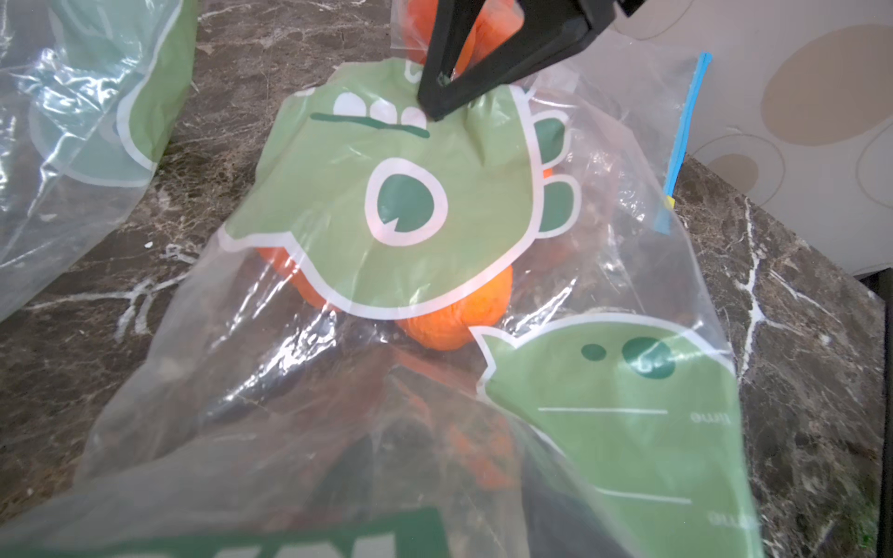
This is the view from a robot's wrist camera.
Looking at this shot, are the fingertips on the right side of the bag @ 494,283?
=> no
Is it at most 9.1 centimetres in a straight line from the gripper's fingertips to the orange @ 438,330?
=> yes
